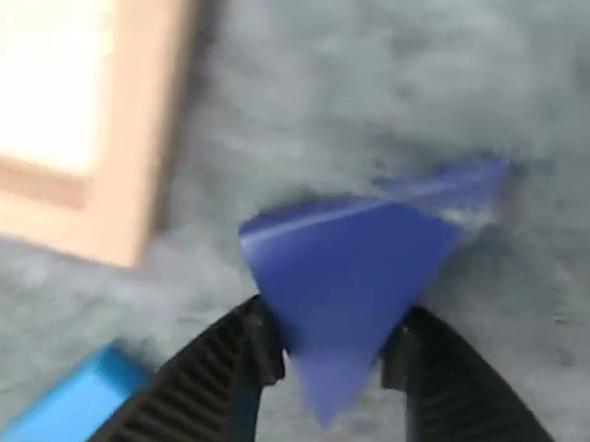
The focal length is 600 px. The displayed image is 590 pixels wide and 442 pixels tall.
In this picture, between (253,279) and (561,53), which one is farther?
(253,279)

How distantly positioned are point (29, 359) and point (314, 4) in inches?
3.76

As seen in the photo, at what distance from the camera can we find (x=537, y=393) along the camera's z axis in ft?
0.394

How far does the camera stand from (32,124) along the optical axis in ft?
0.339

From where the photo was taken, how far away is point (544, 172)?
0.320 ft

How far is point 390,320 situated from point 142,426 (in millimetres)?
46

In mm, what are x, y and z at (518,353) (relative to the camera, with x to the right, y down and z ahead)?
(44, 26, 116)

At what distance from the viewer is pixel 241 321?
4.45 inches

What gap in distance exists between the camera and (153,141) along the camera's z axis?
96 millimetres

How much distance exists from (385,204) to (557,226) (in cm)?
3.1

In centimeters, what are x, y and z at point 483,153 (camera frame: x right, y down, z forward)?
(3.1, -1.1, 9.7)

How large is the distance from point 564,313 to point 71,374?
3.96 inches

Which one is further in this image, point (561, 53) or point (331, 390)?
point (331, 390)

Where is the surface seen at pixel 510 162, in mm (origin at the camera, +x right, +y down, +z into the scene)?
(36, -10, 97)

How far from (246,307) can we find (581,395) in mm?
70

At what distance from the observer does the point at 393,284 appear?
106mm

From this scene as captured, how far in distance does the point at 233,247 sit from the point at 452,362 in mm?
45

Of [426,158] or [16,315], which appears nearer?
[426,158]

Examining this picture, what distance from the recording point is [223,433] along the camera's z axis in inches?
3.54

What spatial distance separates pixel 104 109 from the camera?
9.3 centimetres

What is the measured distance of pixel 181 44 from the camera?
0.091m
